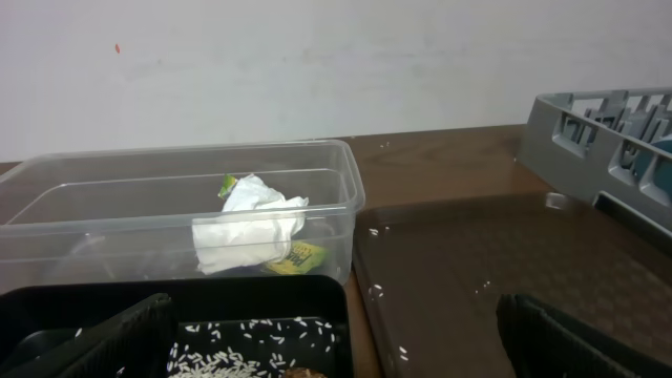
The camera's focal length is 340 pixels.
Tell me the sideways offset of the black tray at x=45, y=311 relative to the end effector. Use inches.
The horizontal offset in the image from the tool tip to the black tray at x=45, y=311 is 9.2 in left.
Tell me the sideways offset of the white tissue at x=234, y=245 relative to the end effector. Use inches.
The horizontal offset in the image from the tool tip to the white tissue at x=234, y=245 is 3.2 in left.
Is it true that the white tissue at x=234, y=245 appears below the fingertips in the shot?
No.
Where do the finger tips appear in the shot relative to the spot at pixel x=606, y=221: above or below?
In the shot, the finger tips are below the spot at pixel x=606, y=221.
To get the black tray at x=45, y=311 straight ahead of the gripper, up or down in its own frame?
In the end effector's frame, the vertical direction toward the black tray at x=45, y=311 is down.
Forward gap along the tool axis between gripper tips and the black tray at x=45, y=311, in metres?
The forward distance from the fingertips along the gripper's pointing direction to the black tray at x=45, y=311 is 0.127 m.
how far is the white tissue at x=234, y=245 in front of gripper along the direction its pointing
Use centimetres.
The fingertips would draw level with the white tissue at x=234, y=245 after a forward move of 15.1 cm.
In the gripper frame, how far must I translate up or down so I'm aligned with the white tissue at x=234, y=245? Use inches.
The TCP, moving up or down in the gripper's frame to center on the white tissue at x=234, y=245, needs to go 3.4 in down.
